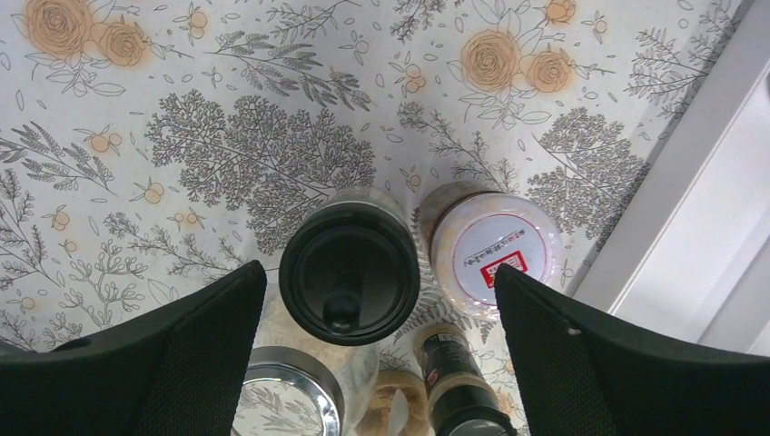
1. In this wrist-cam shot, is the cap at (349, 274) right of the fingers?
No
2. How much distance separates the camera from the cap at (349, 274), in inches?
6.1 in
